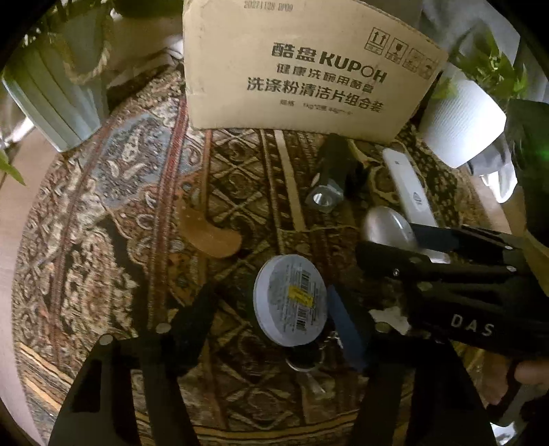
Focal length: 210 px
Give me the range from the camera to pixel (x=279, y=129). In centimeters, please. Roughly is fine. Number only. 19
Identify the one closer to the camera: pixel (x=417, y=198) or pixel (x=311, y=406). pixel (x=311, y=406)
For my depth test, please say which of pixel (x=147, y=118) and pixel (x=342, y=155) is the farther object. pixel (x=147, y=118)
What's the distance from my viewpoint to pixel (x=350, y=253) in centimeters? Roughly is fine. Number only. 15
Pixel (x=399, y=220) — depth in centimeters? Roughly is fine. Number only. 14
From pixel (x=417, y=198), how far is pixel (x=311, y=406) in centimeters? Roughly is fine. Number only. 20
